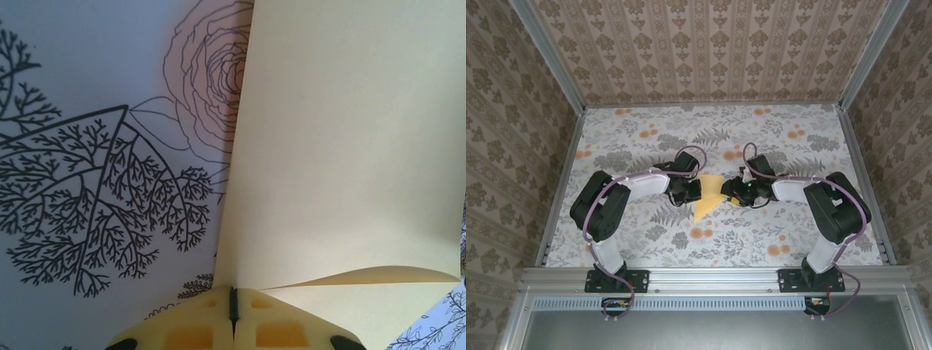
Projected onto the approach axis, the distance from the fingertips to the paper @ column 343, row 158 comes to 0.019 m.
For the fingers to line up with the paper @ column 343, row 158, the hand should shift 0.034 m to the right.
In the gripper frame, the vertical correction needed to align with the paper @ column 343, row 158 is 0.040 m up.
